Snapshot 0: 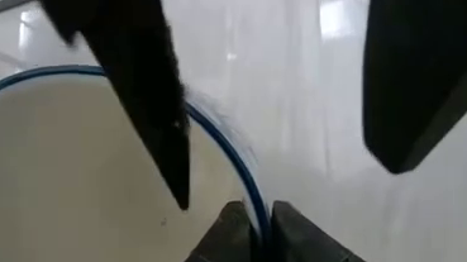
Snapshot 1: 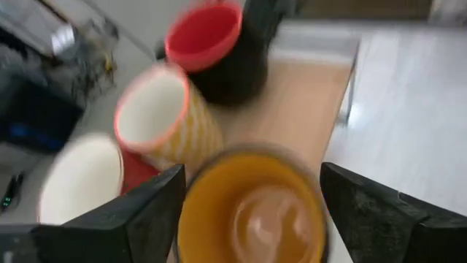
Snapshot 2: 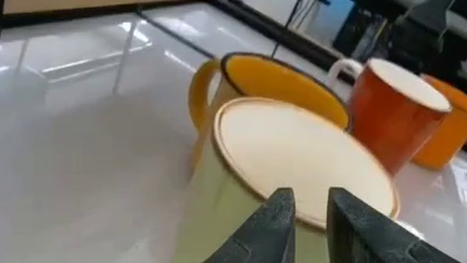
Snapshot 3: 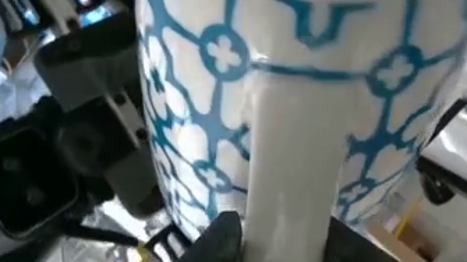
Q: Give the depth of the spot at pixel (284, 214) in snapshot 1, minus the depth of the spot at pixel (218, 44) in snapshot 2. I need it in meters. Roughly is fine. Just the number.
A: -0.39
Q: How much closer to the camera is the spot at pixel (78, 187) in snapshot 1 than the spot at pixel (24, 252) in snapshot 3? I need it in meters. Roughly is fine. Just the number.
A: 0.07
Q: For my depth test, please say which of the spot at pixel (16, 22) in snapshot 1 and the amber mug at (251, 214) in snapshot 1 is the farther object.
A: spot at pixel (16, 22) in snapshot 1
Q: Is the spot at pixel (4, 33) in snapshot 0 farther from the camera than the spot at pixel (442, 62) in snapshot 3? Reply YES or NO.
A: YES
